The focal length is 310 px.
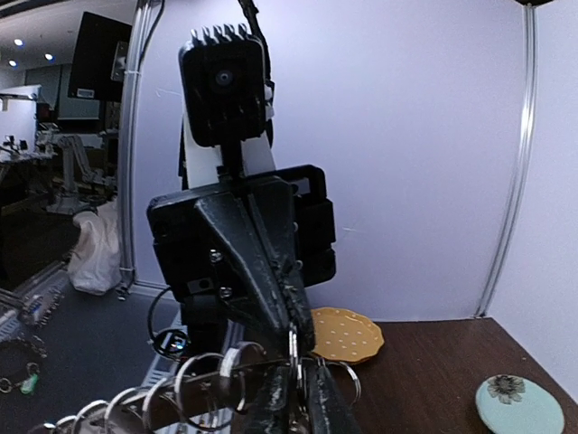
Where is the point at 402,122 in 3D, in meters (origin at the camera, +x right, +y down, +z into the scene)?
(0.254, -0.214, 0.661)

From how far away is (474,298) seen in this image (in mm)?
795

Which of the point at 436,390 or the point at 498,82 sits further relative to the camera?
the point at 498,82

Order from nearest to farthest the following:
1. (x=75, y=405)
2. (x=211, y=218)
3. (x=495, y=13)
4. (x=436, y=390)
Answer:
(x=211, y=218)
(x=75, y=405)
(x=436, y=390)
(x=495, y=13)

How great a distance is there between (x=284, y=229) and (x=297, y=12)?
2.113 ft

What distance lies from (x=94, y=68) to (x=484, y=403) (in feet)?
3.681

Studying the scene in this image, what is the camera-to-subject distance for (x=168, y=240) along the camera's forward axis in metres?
0.144

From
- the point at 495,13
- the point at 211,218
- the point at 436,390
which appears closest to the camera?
the point at 211,218

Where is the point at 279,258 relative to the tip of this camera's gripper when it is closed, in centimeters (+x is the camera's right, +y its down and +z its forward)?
(-0.6, -3.9, 1.9)

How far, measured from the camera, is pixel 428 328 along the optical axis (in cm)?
68.0

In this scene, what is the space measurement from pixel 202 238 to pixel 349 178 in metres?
0.582

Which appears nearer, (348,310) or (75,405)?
(75,405)

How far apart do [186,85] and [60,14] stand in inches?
189.32

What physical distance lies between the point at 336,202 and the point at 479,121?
435 mm

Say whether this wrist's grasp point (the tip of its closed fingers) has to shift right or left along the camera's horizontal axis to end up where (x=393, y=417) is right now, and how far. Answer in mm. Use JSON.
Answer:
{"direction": "right", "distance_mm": 164}

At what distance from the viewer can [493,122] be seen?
2.185 ft

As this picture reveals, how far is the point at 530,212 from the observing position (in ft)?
2.152

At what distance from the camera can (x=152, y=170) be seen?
0.654m

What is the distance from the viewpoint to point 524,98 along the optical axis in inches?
25.52

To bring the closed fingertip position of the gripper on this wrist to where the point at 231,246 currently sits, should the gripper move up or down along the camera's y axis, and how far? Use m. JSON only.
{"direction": "up", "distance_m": 0.042}

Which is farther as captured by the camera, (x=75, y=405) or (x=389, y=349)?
(x=389, y=349)

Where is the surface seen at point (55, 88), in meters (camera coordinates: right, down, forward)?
(-4.095, -2.179, 3.877)

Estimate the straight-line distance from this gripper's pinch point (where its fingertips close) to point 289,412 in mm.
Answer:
28

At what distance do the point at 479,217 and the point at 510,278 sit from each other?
20.4 centimetres

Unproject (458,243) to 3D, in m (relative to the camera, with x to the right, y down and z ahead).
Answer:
(0.448, 0.079, 0.746)

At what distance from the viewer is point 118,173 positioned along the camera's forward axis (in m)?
0.636

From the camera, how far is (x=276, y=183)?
148 mm
